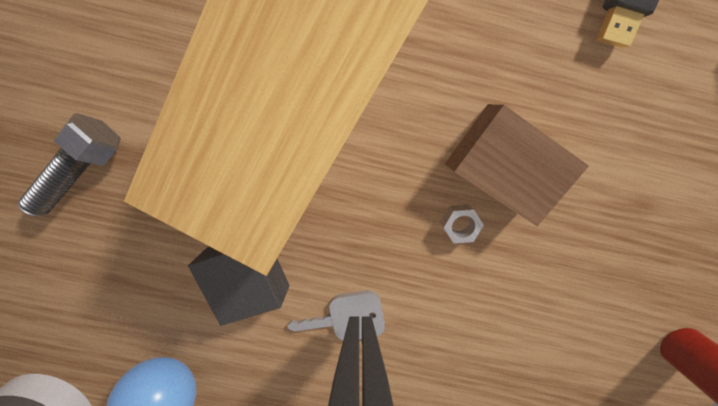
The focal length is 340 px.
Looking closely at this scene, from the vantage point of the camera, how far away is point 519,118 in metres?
0.133

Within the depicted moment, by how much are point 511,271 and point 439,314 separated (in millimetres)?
44

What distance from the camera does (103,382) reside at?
19.8 cm

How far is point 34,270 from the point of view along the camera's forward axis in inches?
6.95

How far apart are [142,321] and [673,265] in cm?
28.0

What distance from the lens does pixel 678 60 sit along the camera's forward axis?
0.143 meters

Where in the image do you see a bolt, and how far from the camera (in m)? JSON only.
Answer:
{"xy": [69, 162], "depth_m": 0.146}

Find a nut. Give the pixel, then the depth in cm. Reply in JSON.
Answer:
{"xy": [468, 230], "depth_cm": 16.3}

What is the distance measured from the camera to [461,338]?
0.608ft

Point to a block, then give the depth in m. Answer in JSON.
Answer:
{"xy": [237, 286], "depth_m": 0.154}

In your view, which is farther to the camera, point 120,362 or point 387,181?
point 120,362

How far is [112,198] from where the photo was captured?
164mm

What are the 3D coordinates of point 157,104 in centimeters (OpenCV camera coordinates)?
(-9.0, -4.4, 15.1)

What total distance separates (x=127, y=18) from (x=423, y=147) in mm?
137

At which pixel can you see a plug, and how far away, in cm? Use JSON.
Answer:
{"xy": [624, 20], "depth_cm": 13.3}

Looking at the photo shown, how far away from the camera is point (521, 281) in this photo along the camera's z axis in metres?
0.175

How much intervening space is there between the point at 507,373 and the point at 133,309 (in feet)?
0.690

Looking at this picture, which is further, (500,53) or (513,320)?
(513,320)

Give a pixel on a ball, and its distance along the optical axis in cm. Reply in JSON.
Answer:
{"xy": [155, 385], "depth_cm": 16.3}

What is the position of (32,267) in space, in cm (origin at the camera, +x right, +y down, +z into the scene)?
(-17.0, 3.4, 17.6)

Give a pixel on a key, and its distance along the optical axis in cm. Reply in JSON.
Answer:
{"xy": [345, 309], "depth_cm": 17.7}

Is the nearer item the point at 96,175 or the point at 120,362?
the point at 96,175

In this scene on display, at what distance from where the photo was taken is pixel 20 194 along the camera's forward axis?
0.539ft
